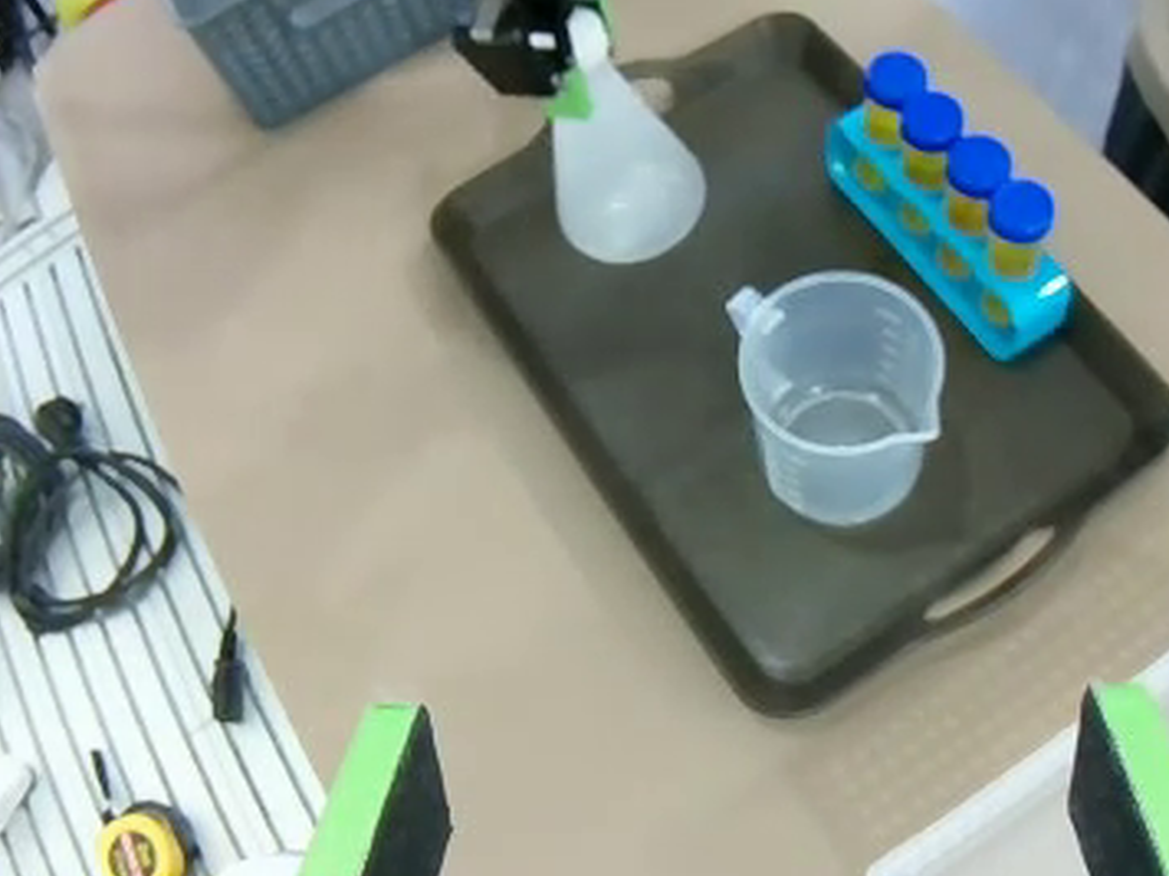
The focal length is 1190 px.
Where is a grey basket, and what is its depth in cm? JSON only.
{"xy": [290, 47], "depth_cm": 75.2}
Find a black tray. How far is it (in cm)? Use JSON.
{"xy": [799, 605], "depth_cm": 61.7}
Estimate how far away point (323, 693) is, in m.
0.617
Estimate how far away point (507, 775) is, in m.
0.590
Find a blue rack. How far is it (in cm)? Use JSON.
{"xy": [1013, 313], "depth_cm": 62.4}
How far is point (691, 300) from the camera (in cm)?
70.6
